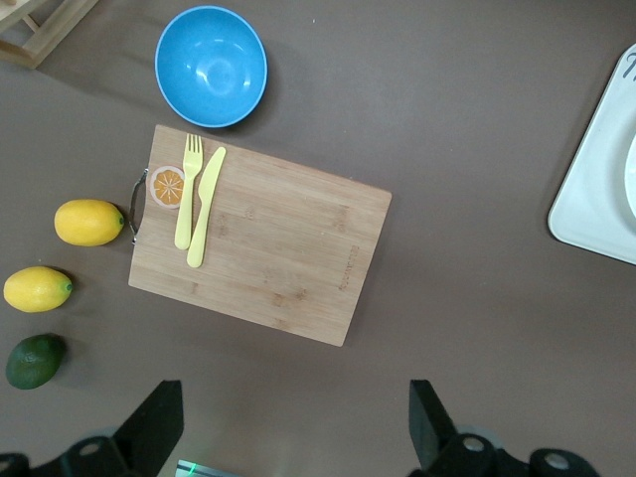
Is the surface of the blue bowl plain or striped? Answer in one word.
Plain

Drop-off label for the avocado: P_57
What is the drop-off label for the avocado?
The drop-off label for the avocado is P_57.

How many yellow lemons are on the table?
Two lemons

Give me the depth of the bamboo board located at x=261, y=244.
about 21.5 in

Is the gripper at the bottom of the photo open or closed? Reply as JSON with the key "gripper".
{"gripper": "open"}

